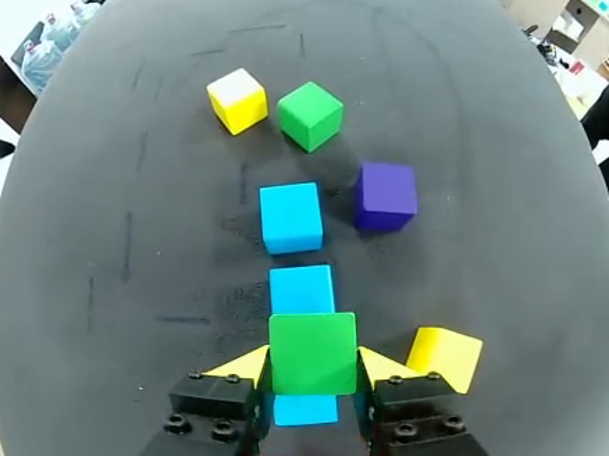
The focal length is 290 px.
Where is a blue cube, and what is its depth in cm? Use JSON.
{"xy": [289, 206], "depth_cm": 15.1}
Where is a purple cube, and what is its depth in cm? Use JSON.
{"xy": [385, 188], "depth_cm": 15.5}
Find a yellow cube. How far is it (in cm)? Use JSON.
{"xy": [237, 95], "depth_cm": 17.0}
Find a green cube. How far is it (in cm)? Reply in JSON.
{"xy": [310, 345], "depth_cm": 10.1}
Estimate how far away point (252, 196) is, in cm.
18.4
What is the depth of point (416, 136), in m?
0.202
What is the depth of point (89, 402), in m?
0.138
